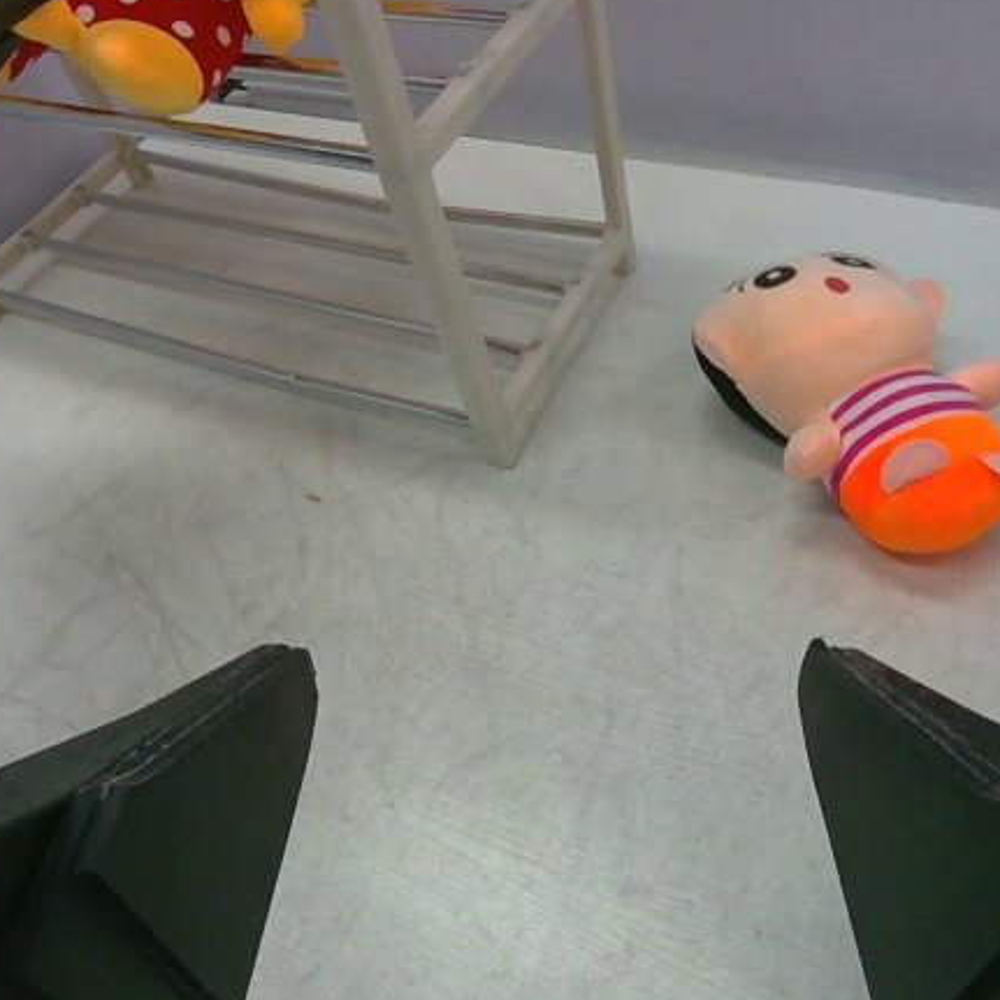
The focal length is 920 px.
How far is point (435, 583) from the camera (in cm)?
47.7
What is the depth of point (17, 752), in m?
0.46
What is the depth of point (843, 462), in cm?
41.5
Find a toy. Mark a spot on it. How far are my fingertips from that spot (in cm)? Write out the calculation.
Where the fingertips would meet: pixel (538, 652), depth ~ 14.9 cm
Toy: pixel (817, 349), depth ~ 42.3 cm
Forward = object depth - fingertip depth = 42.3 - 14.9 = 27.4 cm
Right of the fingertips ~ 12.4 cm
Down from the fingertips ~ -10.6 cm
Total distance = sqrt(forward**2 + right**2 + down**2) = sqrt(27.4**2 + 12.4**2 + (-10.6)**2) = 31.9 cm
